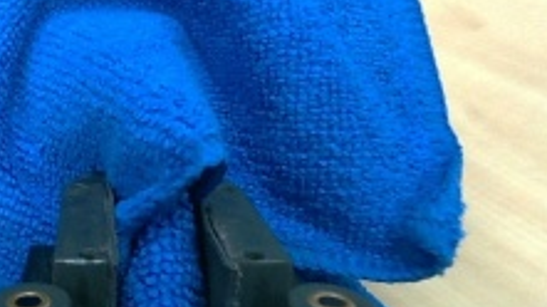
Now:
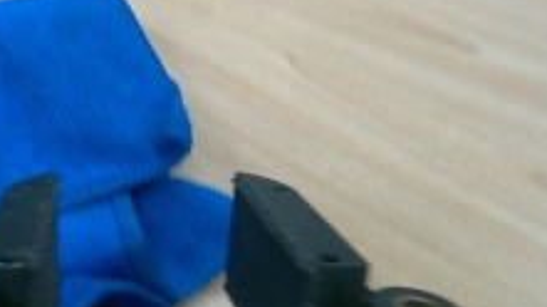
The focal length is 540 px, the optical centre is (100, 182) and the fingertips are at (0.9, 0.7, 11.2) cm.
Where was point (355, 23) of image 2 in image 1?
[540, 74]
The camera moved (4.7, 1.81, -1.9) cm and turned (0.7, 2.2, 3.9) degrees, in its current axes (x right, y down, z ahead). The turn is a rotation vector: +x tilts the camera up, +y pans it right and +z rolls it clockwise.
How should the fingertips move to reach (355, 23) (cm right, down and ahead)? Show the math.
In image 1: (540, 74)
Lens distortion: small
Without the rotation = (540, 74) rotated by (-0.7, -2.2, -3.9) degrees = (498, 56)
Disparity in x = 498 - 355 = 143 px
Pixels from centre = 498 - 100 = 398 px
Depth = (focal length * move right - pixels from centre * move ahead) / disparity = (540 * 4.7 - 398 * (-1.9)) / 143 = (2538 - (-756.2)) / 143 = 3294.2 / 143 = 23.0 cm
Right of the camera = (x - centre x) * depth / focal length = (355 - 100) * 23.0 / 540 = 10.9 cm
Down from the camera = (y - centre y) * depth / focal length = (23 - 182) * 23.0 / 540 = -6.8 cm
Offset = (right, down, depth) - fingertips = (10.9, -6.8, 23.0) - (0.9, 0.7, 11.2) = (10.0, -7.5, 11.8) cm
Between the fingers? no
